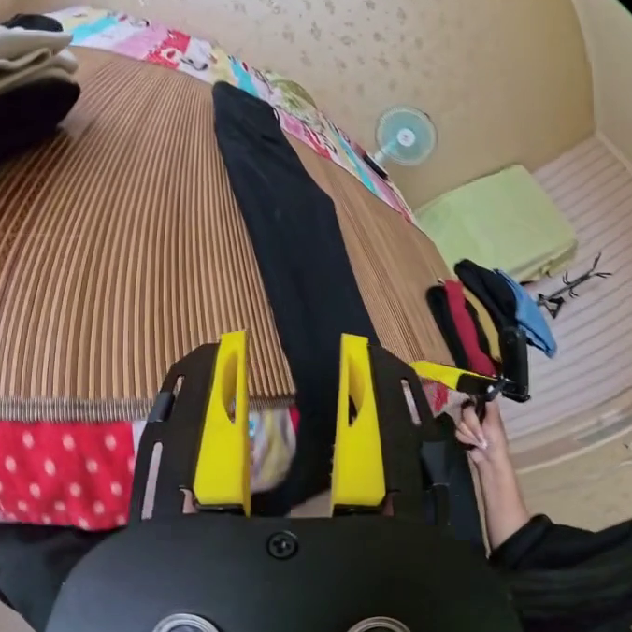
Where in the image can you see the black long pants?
(286,237)

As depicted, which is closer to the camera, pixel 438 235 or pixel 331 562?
pixel 331 562

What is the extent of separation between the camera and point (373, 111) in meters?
1.48

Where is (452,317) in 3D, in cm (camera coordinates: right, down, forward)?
(44.4, -0.2, 79.7)

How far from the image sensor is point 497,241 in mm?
2109

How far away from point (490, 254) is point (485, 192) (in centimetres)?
71.4

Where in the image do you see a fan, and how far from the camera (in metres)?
(407, 134), 1.388 metres

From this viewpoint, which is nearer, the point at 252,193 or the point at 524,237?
the point at 252,193

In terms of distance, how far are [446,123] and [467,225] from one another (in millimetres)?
997

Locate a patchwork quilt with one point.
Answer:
(28, 462)

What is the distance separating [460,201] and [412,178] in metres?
0.61

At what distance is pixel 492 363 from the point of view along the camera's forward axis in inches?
28.73

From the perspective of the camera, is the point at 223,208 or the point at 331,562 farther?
the point at 223,208

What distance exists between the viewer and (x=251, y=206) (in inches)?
14.61

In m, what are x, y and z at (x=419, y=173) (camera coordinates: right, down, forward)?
(0.955, -1.315, 2.160)

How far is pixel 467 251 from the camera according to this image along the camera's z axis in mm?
2259

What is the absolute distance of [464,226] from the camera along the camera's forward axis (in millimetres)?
2315

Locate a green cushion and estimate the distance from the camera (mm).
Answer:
(501, 222), 2113 mm

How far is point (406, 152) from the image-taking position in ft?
4.86

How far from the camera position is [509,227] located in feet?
6.79

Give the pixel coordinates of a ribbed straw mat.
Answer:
[104,255]

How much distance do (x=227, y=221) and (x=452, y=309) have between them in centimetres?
74.1
